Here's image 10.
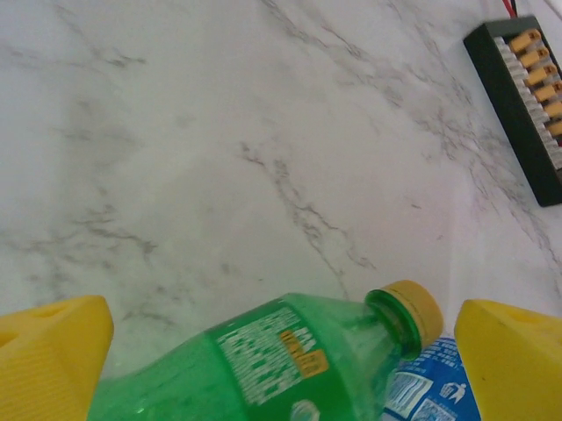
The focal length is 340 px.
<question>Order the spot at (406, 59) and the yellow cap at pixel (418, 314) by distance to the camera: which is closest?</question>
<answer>The yellow cap at pixel (418, 314).</answer>
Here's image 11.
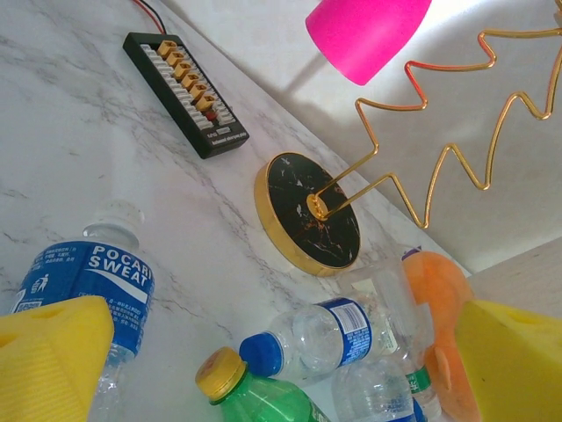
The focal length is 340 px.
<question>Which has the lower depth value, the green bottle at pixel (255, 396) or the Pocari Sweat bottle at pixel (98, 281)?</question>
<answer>The Pocari Sweat bottle.</answer>
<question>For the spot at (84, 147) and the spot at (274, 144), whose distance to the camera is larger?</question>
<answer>The spot at (274, 144).</answer>
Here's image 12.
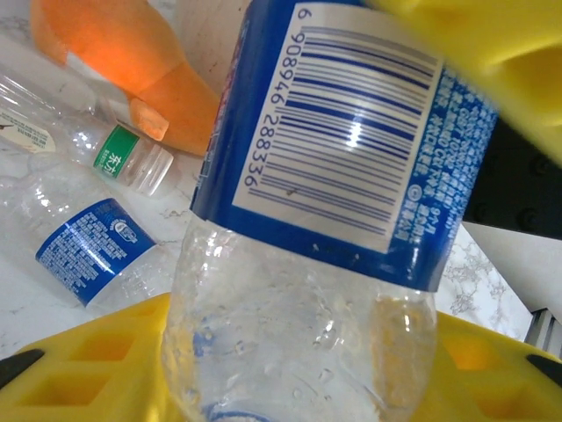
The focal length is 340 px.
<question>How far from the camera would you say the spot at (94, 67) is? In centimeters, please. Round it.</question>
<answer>Around 25 centimeters.</answer>
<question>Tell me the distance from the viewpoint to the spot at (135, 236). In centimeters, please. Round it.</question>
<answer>Around 21 centimeters.</answer>
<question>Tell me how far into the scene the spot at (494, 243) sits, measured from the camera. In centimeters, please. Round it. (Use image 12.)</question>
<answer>Around 59 centimeters.</answer>
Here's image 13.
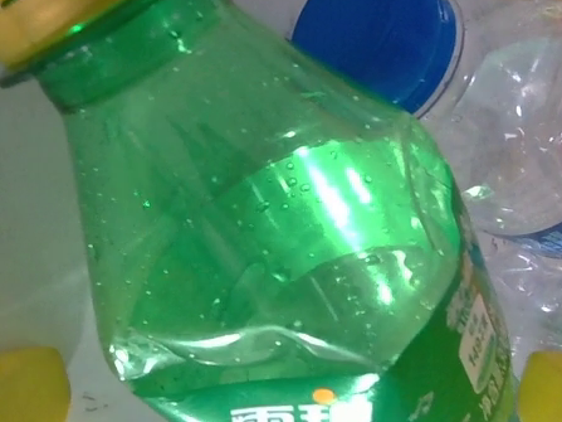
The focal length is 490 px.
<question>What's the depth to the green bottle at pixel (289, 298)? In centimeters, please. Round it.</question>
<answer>Around 6 centimeters.</answer>
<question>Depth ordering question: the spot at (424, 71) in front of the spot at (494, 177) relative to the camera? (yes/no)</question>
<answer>Yes.</answer>
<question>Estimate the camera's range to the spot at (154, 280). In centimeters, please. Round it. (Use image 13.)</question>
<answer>Around 6 centimeters.</answer>
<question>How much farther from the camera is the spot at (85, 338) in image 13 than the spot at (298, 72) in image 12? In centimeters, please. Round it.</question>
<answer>4 centimeters.</answer>
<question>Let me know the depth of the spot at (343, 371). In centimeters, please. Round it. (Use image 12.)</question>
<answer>Around 7 centimeters.</answer>
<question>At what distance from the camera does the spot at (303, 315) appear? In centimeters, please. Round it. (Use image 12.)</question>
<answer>Around 6 centimeters.</answer>
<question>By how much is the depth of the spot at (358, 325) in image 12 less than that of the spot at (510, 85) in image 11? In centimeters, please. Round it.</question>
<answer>38 centimeters.</answer>
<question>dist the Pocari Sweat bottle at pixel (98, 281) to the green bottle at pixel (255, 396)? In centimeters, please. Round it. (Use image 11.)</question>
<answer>Around 12 centimeters.</answer>
